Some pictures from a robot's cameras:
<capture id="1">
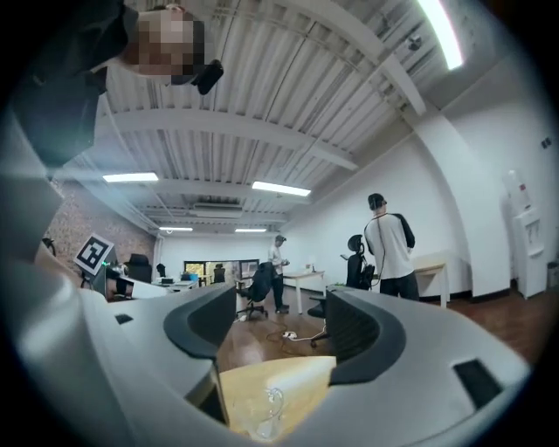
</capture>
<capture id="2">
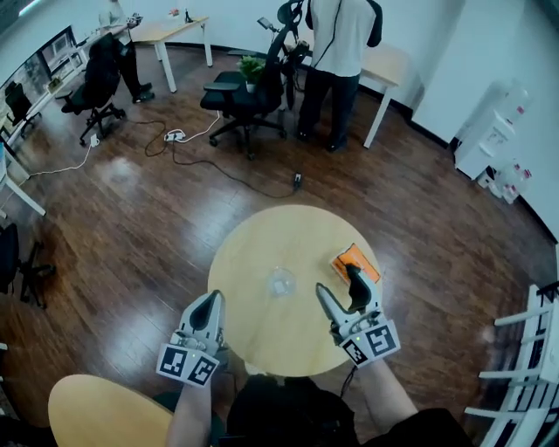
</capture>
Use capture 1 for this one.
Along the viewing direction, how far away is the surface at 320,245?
approx. 3.48 m
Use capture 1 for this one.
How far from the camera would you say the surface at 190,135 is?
approx. 1.62 m
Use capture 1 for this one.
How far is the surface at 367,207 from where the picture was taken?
approx. 2.26 m
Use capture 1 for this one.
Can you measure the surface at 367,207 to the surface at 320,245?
approx. 1.61 m
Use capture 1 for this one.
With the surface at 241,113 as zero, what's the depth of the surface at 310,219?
approx. 2.45 m
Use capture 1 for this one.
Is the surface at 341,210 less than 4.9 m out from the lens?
yes
